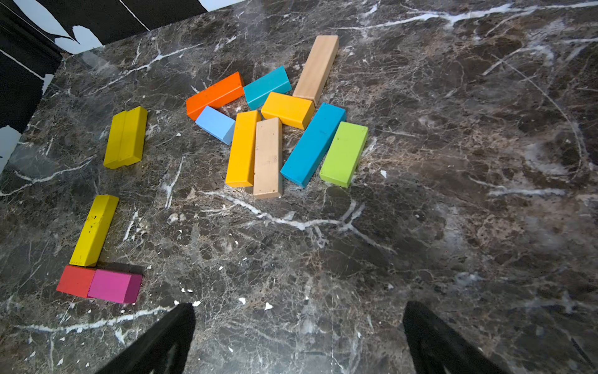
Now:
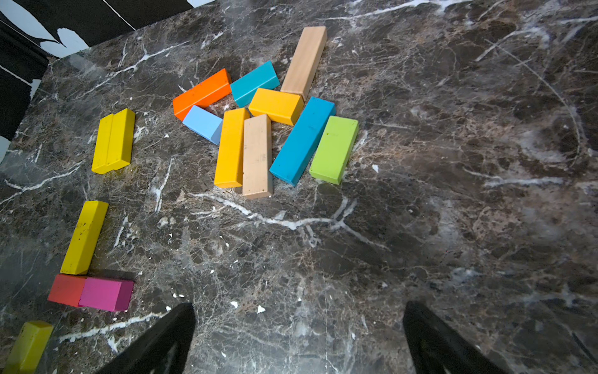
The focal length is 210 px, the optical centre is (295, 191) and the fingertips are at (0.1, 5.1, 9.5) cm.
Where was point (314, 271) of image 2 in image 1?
[322, 271]
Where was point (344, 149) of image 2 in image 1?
[354, 154]
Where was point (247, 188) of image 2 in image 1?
[258, 188]
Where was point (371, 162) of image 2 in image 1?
[380, 168]
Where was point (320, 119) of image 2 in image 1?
[331, 125]
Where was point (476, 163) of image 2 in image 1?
[481, 173]
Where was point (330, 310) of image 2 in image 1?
[337, 309]
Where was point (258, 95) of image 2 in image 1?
[271, 98]
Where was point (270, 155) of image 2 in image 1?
[281, 157]
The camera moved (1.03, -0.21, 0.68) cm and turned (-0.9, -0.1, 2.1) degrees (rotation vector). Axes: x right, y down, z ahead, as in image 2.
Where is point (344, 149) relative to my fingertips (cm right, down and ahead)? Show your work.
Match in image 1: (354, 154)
Lens distortion: small
Corrected for the turn = (354, 154) rotated by (0.9, 0.1, -2.1) degrees = (353, 148)
Parallax in x = 353 - 344 = 9 px, too small to triangulate
Estimated depth ≈ 20.0 cm
Right of the camera ≈ 4.7 cm
Down from the camera ≈ -3.8 cm
From the fingertips = (right, down, depth) - fingertips = (4.7, -3.8, 20.0) - (0.1, 5.1, 9.5) = (4.6, -8.9, 10.5) cm
Is that point where the fingertips would close? no
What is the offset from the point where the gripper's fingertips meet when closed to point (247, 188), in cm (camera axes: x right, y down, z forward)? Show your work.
Match in image 1: (258, 188)
Lens distortion: small
Corrected for the turn = (258, 188) rotated by (0.9, 0.1, -2.1) degrees = (258, 186)
Parallax in x = 258 - 247 = 11 px
Pixels from centre = 258 - 295 = -37 px
Depth = (focal length × move right - pixels from centre × move ahead) / parallax = (210 × 1.03 - (-37) × 0.68) / 11 = (216.3 - (-25.16)) / 11 = 241.46 / 11 = 22.0 cm
Right of the camera = (x - centre x) × depth / focal length = (247 - 295) × 22.0 / 210 = -5.0 cm
Down from the camera = (y - centre y) × depth / focal length = (188 - 191) × 22.0 / 210 = -0.3 cm
From the fingertips = (right, down, depth) - fingertips = (-5.0, -0.3, 22.0) - (0.1, 5.1, 9.5) = (-5.1, -5.4, 12.5) cm
Is that point where the fingertips would close? no
